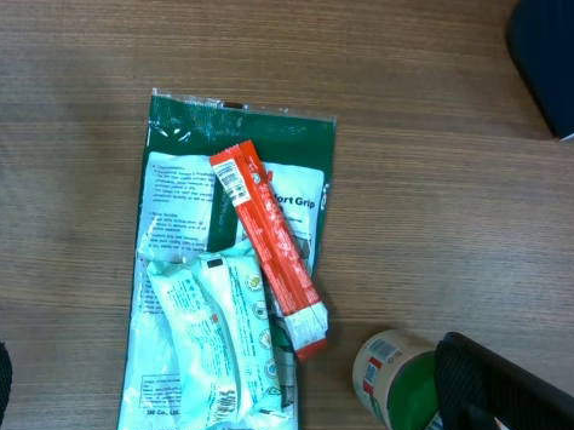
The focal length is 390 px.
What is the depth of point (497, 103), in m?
0.318
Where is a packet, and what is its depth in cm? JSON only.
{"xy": [210, 294], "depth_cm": 25.6}
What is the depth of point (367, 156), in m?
0.308
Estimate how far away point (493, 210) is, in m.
0.314
